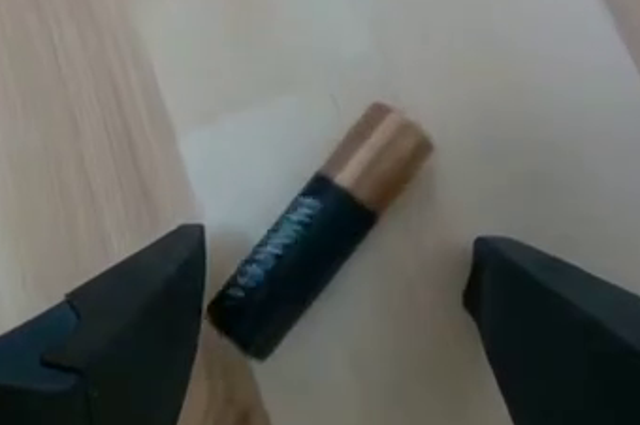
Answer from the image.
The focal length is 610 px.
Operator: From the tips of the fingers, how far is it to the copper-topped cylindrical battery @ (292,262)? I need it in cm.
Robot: 1.3 cm
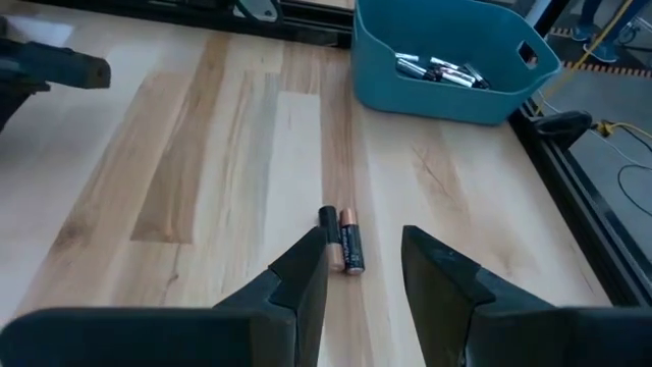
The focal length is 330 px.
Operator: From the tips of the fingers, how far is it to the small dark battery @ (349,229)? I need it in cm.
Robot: 13.0 cm
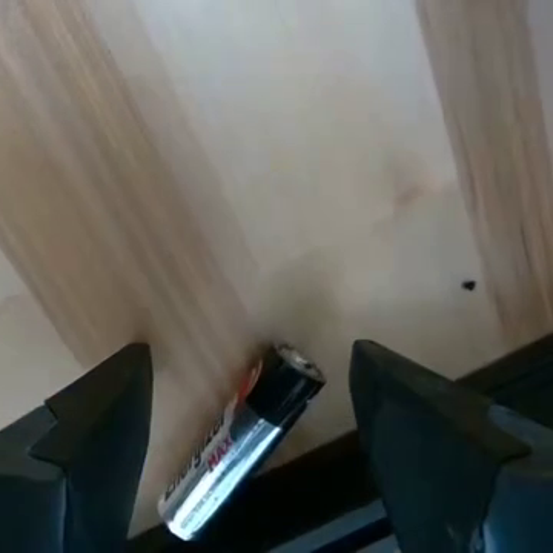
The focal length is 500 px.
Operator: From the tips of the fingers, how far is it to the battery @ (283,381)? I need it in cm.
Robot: 1.4 cm
